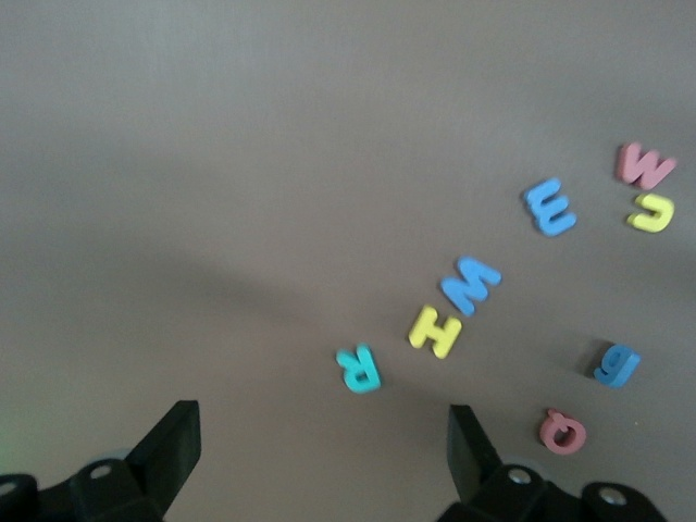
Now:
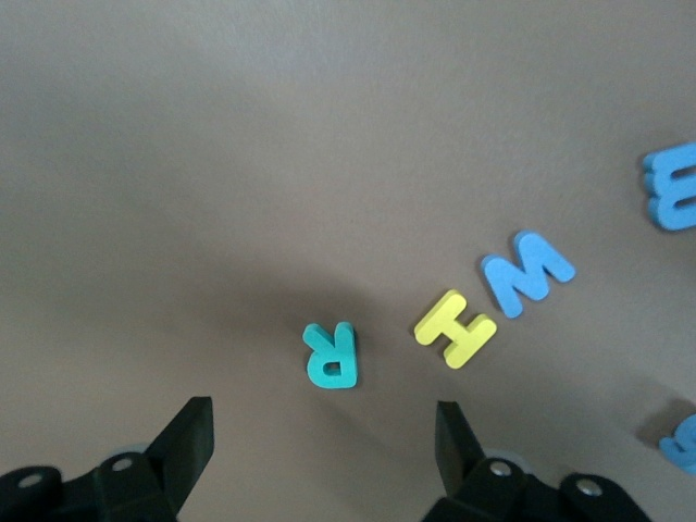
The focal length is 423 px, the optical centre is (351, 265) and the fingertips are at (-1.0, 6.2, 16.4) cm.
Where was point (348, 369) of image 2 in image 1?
[373, 376]
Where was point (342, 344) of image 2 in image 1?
[364, 359]
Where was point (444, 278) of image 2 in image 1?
[419, 299]
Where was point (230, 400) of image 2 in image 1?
[287, 409]
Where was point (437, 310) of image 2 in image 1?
[420, 321]
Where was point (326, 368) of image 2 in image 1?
[358, 378]
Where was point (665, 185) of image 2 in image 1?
[540, 209]
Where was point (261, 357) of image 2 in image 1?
[311, 379]
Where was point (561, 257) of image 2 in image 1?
[489, 268]
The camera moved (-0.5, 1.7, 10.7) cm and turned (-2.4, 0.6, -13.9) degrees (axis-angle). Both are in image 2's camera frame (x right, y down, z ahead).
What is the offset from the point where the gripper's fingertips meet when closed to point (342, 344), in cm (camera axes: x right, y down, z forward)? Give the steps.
Same point in image 1: (364, 359)
Lens distortion: small
Without the rotation = (364, 359) rotated by (2.4, -0.6, 13.9) degrees = (339, 341)
Disparity in x = 339 − 342 = -3 px, too small to triangulate
Estimated depth ≈ 21.5 cm
Right of the camera = (x − centre x) × depth ÷ focal length = (342 − 351) × 21.5 ÷ 423 = -0.5 cm
Down from the camera = (y − centre y) × depth ÷ focal length = (344 − 265) × 21.5 ÷ 423 = 4.0 cm
Offset = (right, down, depth) − fingertips = (-0.5, 4.0, 21.5) − (-1.0, 6.2, 16.4) = (0.5, -2.2, 5.1) cm
Between the fingers? no
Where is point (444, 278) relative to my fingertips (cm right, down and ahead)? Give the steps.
Same point in image 1: (419, 299)
Lens distortion: small
Without the rotation = (419, 299) rotated by (2.4, -0.6, 13.9) degrees = (406, 296)
Disparity in x = 406 − 444 = -38 px
Pixels from centre = 406 − 351 = 55 px
Depth = (focal length × move right − pixels from centre × move ahead) ÷ disparity = (423 × (-0.5) − 55 × 10.7) ÷ (-38) = (-211.5 − 588.5) ÷ (-38) = -800 ÷ (-38) = 21.1 cm
Right of the camera = (x − centre x) × depth ÷ focal length = (444 − 351) × 21.1 ÷ 423 = 4.6 cm
Down from the camera = (y − centre y) × depth ÷ focal length = (278 − 265) × 21.1 ÷ 423 = 0.6 cm
Offset = (right, down, depth) − fingertips = (4.6, 0.6, 21.1) − (-1.0, 6.2, 16.4) = (5.6, -5.6, 4.7) cm
Between the fingers? no
